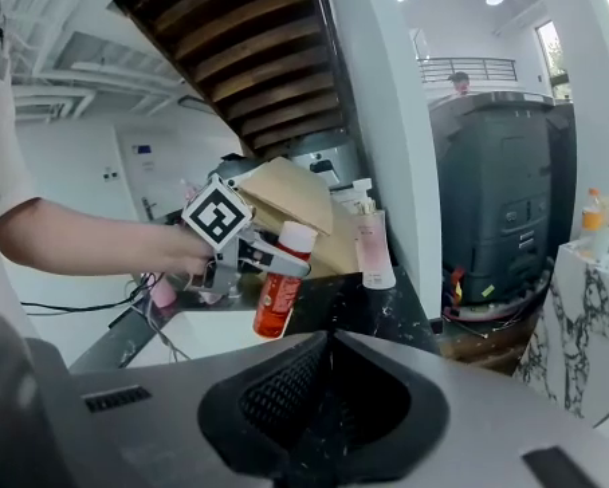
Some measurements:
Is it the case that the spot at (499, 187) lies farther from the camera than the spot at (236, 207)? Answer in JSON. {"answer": true}
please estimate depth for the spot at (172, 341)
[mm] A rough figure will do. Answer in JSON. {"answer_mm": 531}
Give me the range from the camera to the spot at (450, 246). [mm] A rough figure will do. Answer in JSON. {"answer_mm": 796}
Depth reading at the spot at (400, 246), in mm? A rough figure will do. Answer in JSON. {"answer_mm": 1075}
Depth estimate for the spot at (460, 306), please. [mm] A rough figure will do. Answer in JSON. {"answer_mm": 792}
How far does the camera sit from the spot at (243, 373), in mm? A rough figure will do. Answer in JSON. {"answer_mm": 66}
